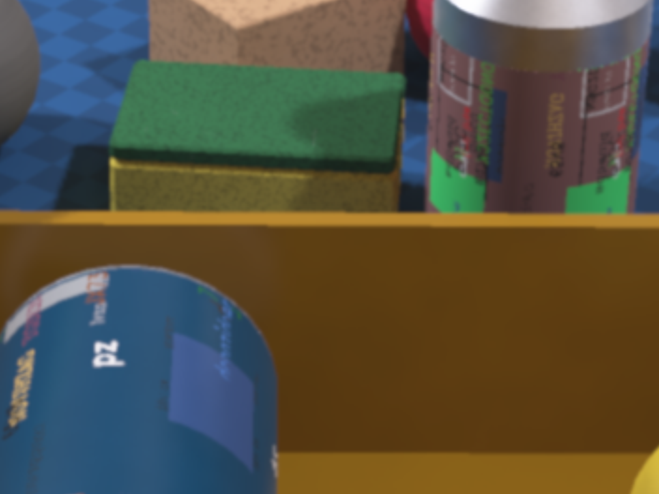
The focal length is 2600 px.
depth diff pixel (410, 195) - pixel (468, 371) ... 5 in.
depth at the box at (279, 6) ... 34 in.
pixel (263, 21) depth from viewpoint ... 33 in.
